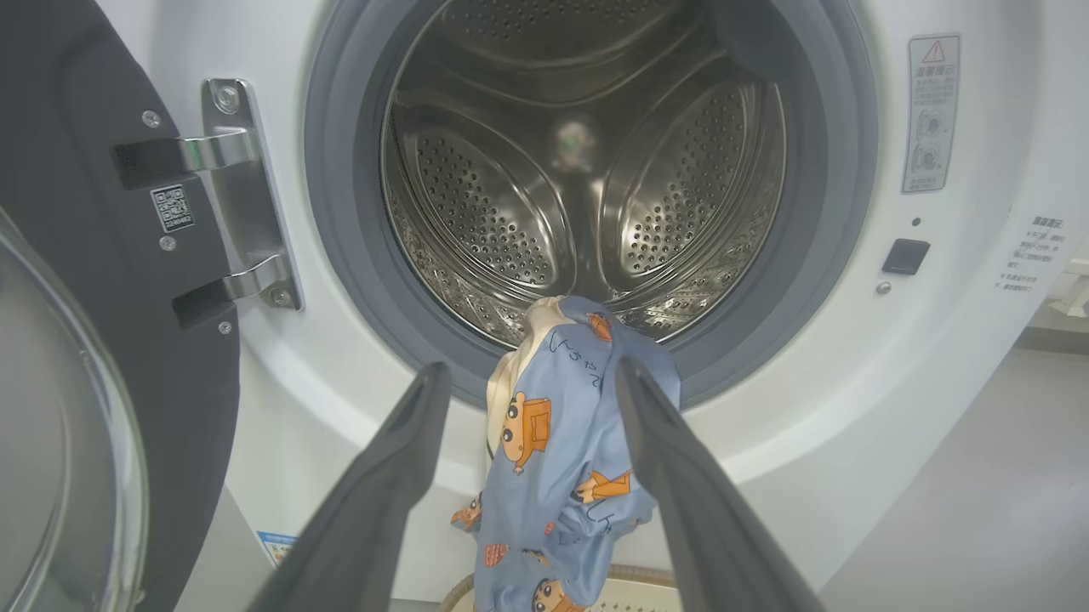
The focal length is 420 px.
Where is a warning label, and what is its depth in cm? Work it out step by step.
Pixel: (932, 111)
Edges: (928, 191), (934, 36)
Span in pixels = √((934 - 928)² + (191 - 36)²) = 155 px
True span ≈ 8.3 cm
Distance from the camera = focal length × true span / span in pixels = 420 × 8.3 / 155 = 22.5 cm
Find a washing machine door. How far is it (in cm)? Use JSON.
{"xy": [179, 399], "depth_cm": 22.5}
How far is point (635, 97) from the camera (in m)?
0.527
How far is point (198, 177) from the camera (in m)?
0.212
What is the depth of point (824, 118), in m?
0.225
